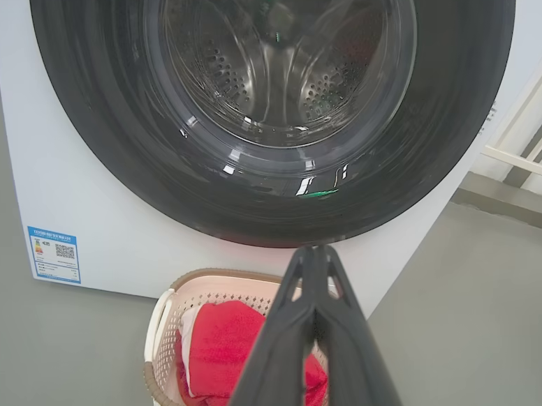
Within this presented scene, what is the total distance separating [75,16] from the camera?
1.204 ft

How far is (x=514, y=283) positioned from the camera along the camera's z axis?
104.3 centimetres

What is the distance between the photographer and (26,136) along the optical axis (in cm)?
46.9

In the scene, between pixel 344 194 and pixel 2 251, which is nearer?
pixel 344 194

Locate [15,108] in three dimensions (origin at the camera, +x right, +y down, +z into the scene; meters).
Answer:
(-0.305, -0.113, 0.449)

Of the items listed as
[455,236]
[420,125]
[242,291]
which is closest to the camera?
[420,125]

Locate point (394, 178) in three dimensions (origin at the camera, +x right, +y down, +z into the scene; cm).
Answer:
(16.6, -3.2, 44.3)

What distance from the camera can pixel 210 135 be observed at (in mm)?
484

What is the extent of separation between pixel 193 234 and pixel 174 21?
291mm

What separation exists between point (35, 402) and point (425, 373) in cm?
67.8

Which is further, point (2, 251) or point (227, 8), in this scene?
point (2, 251)

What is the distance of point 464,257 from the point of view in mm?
1094

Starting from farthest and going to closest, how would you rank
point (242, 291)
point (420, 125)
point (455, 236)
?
point (455, 236), point (242, 291), point (420, 125)

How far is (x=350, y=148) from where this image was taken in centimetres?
48.0

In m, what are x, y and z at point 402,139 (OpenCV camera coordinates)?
(0.170, -0.081, 0.424)

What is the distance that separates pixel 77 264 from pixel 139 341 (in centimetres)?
16.2

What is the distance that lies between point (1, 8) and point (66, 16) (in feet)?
0.297

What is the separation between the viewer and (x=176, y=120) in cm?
45.8

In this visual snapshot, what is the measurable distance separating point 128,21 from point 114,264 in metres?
0.370

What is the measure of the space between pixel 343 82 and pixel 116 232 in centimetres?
40.3

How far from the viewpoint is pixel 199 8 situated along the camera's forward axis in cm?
43.1

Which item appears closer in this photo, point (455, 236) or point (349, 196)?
point (349, 196)

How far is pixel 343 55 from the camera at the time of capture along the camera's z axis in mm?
436
